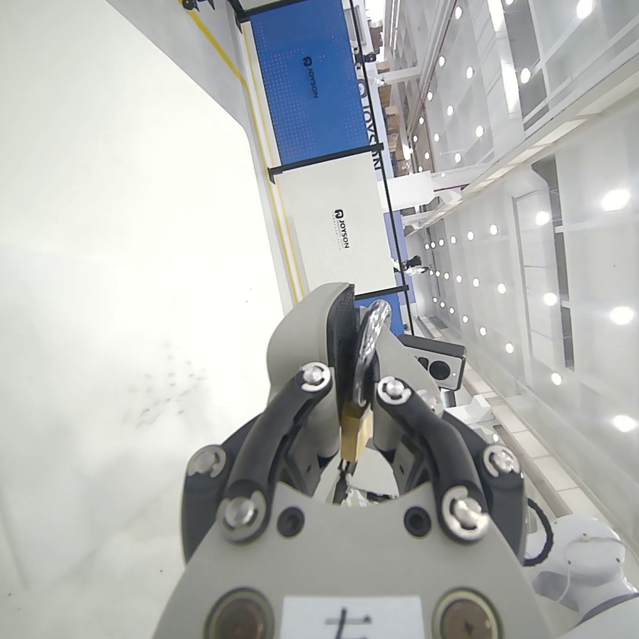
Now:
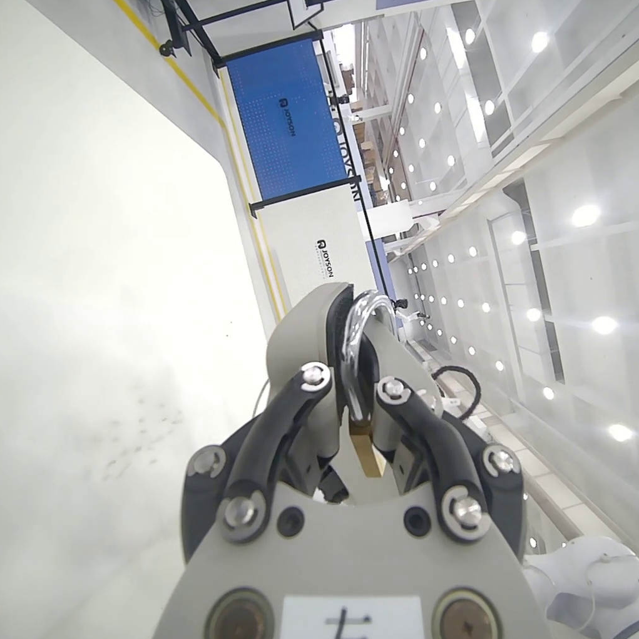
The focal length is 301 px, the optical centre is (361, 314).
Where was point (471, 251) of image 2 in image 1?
[492, 230]
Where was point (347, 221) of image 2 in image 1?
[366, 190]
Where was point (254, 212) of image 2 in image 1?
[272, 177]
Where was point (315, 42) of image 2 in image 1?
out of view
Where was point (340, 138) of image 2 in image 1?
[364, 101]
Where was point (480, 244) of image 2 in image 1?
[502, 222]
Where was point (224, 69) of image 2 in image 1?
[247, 24]
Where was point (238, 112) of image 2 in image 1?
[260, 71]
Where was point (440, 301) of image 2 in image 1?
[455, 279]
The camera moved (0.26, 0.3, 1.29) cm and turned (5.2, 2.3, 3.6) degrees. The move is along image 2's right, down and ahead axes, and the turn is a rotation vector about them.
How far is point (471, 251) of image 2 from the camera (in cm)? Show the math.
Match in image 1: (492, 230)
Lens distortion: small
With the camera's turn undone = (492, 230) rotated by (-5.2, -2.3, -3.6) degrees = (471, 253)
Parallax in y = 253 − 251 = 2 px, too small to triangulate
Depth by eye ≈ 701.3 cm
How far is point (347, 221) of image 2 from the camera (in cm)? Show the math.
Match in image 1: (366, 190)
Lens distortion: small
With the camera's turn undone = (366, 190) rotated by (-5.2, -2.3, -3.6) degrees = (347, 221)
Parallax in x = 347 − 347 = 0 px, too small to triangulate
Depth by eye ≈ 304.3 cm
